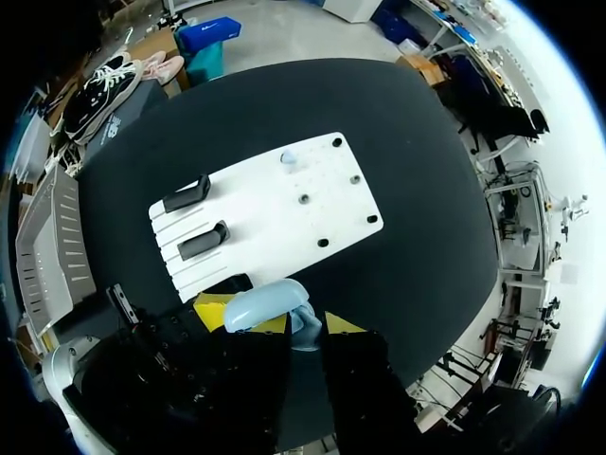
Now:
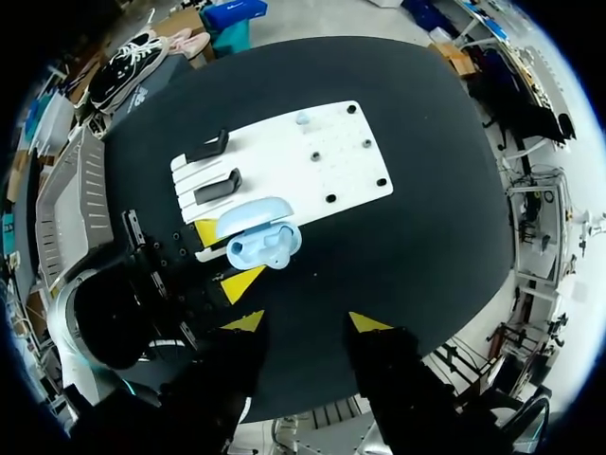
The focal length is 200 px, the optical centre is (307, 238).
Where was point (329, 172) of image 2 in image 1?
[318, 214]
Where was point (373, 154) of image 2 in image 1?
[362, 191]
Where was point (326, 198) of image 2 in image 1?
[318, 243]
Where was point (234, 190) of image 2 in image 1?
[221, 242]
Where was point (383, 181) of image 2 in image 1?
[374, 218]
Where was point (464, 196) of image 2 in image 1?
[450, 217]
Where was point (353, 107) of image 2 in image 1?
[339, 140]
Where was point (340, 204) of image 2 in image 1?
[332, 247]
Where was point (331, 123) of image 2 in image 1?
[317, 160]
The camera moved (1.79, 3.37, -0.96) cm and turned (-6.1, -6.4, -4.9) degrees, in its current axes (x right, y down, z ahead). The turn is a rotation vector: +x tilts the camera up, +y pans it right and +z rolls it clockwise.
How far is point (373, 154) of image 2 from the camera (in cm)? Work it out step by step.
Same point in image 1: (362, 191)
Lens distortion: too large to triangulate
Depth ≈ 26.4 cm
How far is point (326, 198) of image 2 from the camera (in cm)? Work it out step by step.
Same point in image 1: (318, 243)
Lens distortion: small
Corrected for the turn = (318, 243) rotated by (6.1, 6.4, 4.9) degrees = (341, 224)
Disparity in y = 224 - 198 = 26 px
Pixels from centre = 224 - 238 = -14 px
Depth = (focal length * move down - pixels from centre * move ahead) / disparity = (200 * 3.37 - (-14) * (-0.96)) / 26 = (674 - 13.44) / 26 = 660.56 / 26 = 25.4 cm
